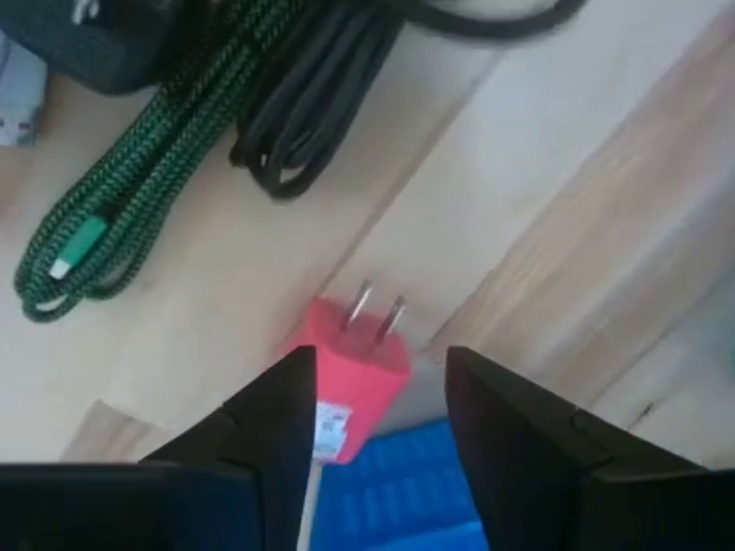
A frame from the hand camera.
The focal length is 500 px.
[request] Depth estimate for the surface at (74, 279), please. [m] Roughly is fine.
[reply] Roughly 0.14 m.
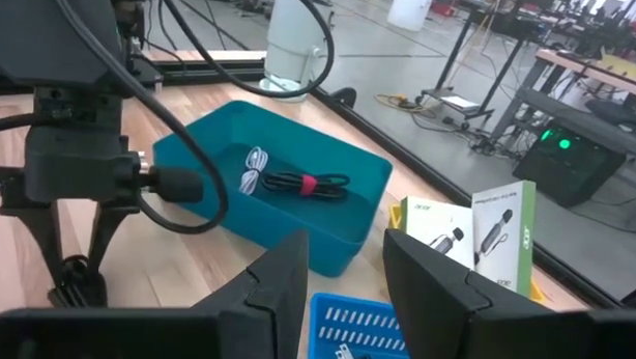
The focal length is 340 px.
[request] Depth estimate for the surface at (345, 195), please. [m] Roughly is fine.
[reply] Roughly 0.48 m.
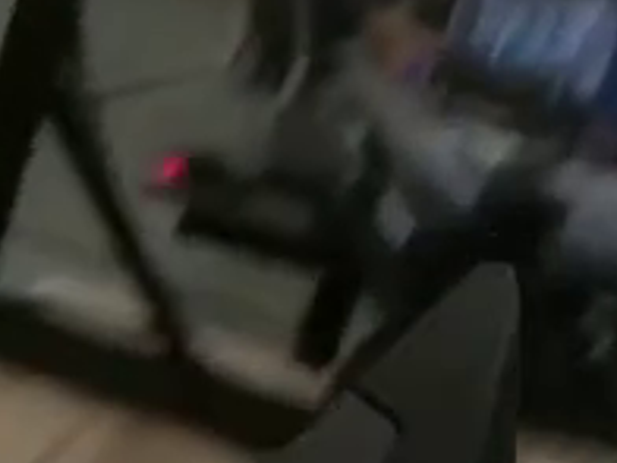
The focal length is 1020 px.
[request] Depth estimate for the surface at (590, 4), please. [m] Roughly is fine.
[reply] Roughly 1.19 m.
